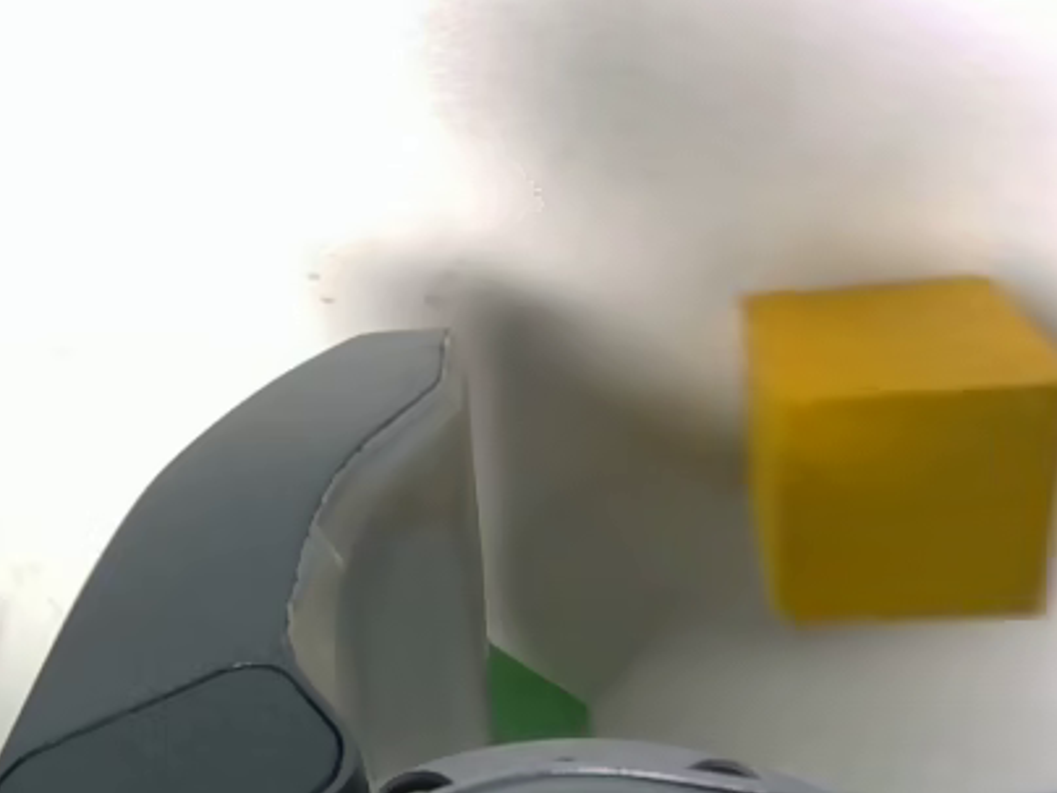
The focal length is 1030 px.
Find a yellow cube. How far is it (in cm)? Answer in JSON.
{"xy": [911, 404], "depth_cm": 14.0}
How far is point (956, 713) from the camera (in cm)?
21.7
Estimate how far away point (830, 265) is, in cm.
17.3
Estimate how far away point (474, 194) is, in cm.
17.5
